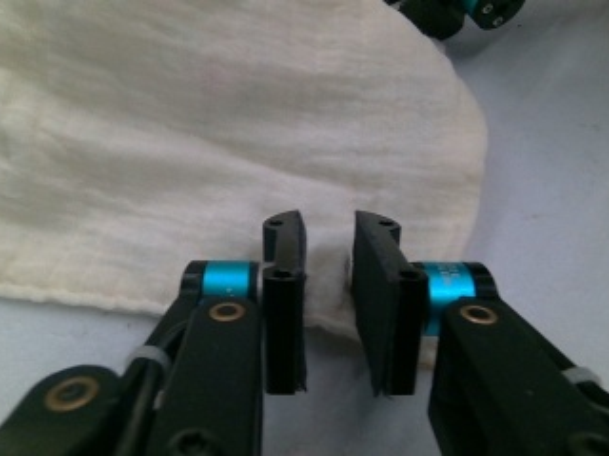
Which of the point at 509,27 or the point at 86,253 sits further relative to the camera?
the point at 509,27

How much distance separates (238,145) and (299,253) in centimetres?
4.5

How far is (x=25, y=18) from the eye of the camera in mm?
96

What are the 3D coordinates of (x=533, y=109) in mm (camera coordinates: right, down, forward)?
(79, -41, 144)

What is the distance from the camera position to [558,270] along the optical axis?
4.56 inches

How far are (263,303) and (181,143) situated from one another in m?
0.06

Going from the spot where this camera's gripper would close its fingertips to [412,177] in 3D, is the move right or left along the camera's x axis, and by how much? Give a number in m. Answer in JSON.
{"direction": "right", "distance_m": 0.022}

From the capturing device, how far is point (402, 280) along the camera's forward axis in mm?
71

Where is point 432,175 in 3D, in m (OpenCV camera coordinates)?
(0.032, -0.013, 0.106)

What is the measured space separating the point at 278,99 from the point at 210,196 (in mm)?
32

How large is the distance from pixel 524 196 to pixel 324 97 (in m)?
0.07

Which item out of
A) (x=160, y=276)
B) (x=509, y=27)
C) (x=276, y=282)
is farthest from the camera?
(x=509, y=27)

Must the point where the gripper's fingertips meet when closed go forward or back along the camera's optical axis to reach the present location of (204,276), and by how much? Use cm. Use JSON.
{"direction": "back", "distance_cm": 3.4}

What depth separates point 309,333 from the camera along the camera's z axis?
9.2 cm

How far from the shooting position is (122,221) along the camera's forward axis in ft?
0.33

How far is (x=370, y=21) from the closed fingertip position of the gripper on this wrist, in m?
0.07

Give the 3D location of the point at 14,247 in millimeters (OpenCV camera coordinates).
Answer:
(-70, 5, 96)

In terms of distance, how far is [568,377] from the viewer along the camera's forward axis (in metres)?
0.06

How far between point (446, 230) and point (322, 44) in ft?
0.20

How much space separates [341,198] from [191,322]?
0.05 m

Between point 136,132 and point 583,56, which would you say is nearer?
point 136,132

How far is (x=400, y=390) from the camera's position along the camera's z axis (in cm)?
7.6

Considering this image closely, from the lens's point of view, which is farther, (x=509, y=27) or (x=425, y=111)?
(x=509, y=27)

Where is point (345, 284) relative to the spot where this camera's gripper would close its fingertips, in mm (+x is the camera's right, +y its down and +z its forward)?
(4, 5, -19)

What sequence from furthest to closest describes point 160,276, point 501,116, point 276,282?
1. point 501,116
2. point 160,276
3. point 276,282

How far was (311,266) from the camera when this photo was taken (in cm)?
9.6

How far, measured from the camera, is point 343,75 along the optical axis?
0.371 ft
